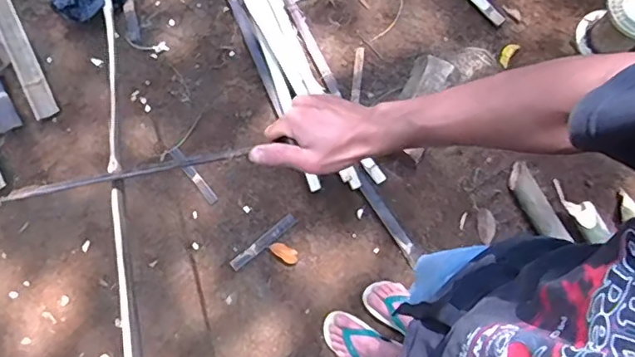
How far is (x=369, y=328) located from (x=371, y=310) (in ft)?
0.147

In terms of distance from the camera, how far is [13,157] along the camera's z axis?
61.82 inches

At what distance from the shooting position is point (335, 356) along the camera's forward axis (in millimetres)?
1442

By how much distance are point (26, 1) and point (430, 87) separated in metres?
1.251

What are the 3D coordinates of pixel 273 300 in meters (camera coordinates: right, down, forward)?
(-0.121, 0.333, 1.478)

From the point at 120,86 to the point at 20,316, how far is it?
0.700 meters

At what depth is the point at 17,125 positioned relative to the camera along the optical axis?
1.589 metres

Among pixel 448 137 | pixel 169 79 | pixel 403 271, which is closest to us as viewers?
pixel 448 137

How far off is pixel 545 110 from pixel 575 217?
1084 mm

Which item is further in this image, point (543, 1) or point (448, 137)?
point (543, 1)

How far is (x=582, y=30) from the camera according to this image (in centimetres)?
157.1

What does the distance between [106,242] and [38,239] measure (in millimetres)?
192

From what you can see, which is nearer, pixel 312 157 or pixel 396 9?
pixel 312 157

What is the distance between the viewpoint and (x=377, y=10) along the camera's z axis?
5.431ft

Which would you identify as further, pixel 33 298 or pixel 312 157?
pixel 33 298

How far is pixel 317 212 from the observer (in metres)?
1.529

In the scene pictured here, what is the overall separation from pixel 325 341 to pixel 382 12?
0.977 m

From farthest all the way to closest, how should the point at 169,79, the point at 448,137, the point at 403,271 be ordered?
the point at 169,79 > the point at 403,271 > the point at 448,137

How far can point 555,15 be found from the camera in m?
1.597

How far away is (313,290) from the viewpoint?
4.868ft

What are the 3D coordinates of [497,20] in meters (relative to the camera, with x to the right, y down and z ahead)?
(0.530, -0.466, 1.601)

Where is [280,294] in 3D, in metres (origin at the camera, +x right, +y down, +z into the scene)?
(-0.100, 0.314, 1.474)

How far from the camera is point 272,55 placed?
1.569 m
